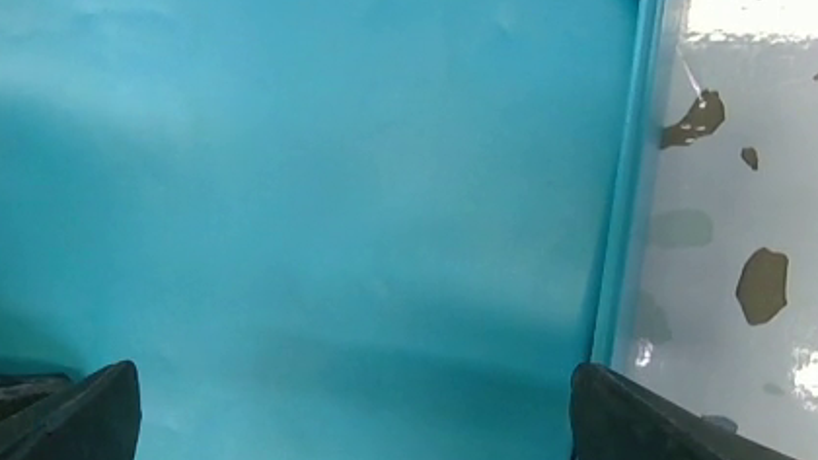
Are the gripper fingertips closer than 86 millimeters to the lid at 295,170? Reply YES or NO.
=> YES
